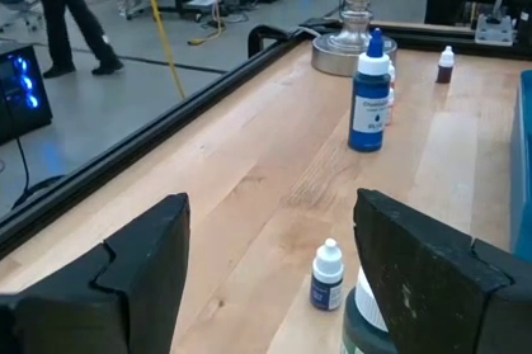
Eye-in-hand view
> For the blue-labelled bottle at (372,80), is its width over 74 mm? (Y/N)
N
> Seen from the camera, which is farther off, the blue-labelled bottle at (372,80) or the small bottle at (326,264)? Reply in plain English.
That would be the blue-labelled bottle.
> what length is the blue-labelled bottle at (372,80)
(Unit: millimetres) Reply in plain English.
It measures roughly 116 mm.
